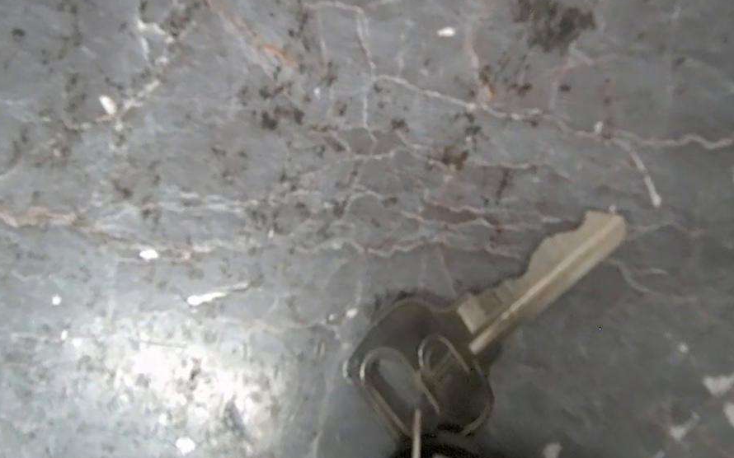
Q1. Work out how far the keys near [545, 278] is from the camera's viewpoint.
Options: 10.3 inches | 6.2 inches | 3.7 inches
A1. 3.7 inches

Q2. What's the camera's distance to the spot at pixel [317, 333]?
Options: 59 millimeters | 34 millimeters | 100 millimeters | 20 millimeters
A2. 100 millimeters

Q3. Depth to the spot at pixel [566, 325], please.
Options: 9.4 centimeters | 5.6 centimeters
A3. 9.4 centimeters

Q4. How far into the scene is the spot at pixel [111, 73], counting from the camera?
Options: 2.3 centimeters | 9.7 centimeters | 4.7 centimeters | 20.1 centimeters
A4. 9.7 centimeters

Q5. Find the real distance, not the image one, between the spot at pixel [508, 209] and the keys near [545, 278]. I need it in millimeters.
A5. 13 millimeters

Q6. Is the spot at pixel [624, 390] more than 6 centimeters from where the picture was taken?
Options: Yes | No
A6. Yes

